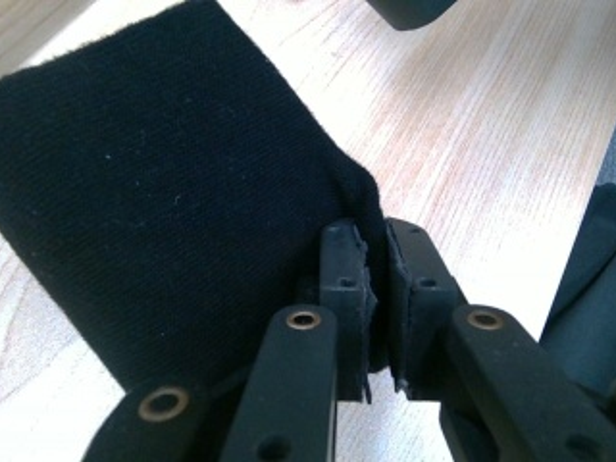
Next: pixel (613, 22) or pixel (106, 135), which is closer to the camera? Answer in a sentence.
Looking at pixel (613, 22) and pixel (106, 135), what sits nearer the lens is pixel (106, 135).

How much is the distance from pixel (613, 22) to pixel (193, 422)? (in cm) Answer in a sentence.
The actual distance between pixel (613, 22) and pixel (193, 422) is close to 23.3cm.

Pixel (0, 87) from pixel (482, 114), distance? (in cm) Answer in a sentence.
The segment joining pixel (0, 87) and pixel (482, 114) has a length of 14.6cm.

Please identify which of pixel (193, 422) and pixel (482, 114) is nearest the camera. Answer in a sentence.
When pixel (193, 422) and pixel (482, 114) are compared by distance to the camera, the closer is pixel (193, 422).

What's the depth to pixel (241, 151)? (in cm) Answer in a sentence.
Looking through the camera, pixel (241, 151) is about 8.3cm away.

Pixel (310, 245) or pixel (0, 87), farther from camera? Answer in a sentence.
From the camera's viewpoint, the farther of pixel (310, 245) and pixel (0, 87) is pixel (310, 245).

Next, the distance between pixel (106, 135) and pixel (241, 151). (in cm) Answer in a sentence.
Measured in 3D, the distance from pixel (106, 135) to pixel (241, 151) is 2.4cm.

